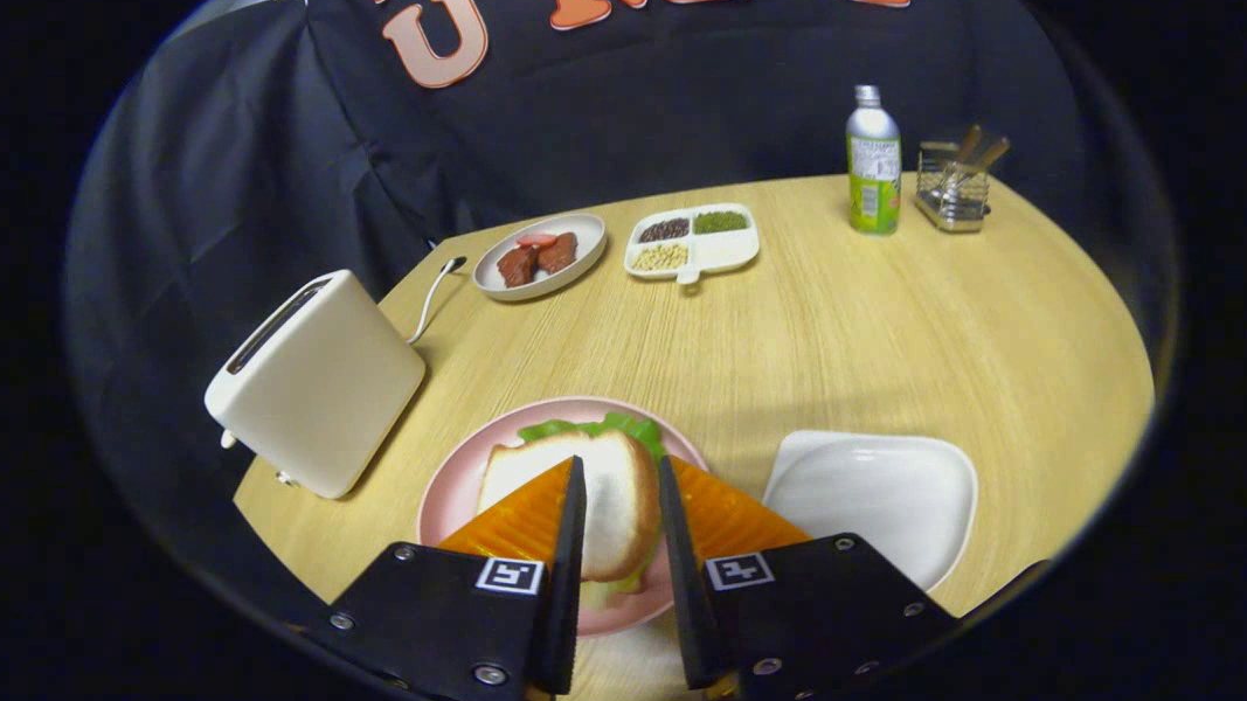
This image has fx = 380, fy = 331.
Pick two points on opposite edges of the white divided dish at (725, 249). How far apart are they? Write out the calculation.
Physical span ≈ 16.5 cm
Edge pixels: (625, 257), (758, 233)
Apparent span = √((758 - 625)² + (257 - 233)²) = 135 px
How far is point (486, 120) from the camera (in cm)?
72.8
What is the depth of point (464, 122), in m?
0.74
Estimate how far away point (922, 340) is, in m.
0.24
